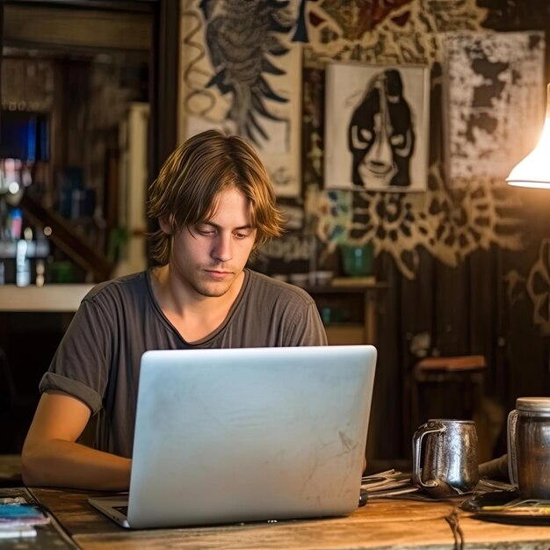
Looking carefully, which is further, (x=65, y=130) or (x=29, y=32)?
(x=65, y=130)

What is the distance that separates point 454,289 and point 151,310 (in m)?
2.74

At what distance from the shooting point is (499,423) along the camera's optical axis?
5.01m

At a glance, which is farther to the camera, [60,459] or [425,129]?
[425,129]

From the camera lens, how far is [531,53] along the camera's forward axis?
503 centimetres

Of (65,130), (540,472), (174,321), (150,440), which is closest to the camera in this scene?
(150,440)

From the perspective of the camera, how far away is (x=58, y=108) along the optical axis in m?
7.96

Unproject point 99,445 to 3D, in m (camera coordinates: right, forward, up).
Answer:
(-0.42, 2.59, -0.41)

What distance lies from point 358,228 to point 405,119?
545 mm

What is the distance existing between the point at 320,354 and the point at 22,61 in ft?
21.4

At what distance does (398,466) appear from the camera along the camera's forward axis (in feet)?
16.1

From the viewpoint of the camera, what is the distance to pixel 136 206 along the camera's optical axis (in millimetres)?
7434

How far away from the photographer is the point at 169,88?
463cm

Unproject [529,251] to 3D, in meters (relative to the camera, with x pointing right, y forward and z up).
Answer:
(1.18, 5.05, 0.11)

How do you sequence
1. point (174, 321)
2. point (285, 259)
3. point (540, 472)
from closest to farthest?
point (540, 472)
point (174, 321)
point (285, 259)

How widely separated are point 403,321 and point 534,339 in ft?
2.06

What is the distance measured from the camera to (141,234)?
23.4ft

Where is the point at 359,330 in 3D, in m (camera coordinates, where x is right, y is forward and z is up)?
(0.39, 4.95, -0.25)

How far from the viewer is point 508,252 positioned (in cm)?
504

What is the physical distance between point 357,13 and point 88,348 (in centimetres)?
290

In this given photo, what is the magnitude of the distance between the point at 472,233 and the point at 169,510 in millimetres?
3498

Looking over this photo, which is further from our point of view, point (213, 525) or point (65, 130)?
point (65, 130)

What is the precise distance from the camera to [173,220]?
2.49 m
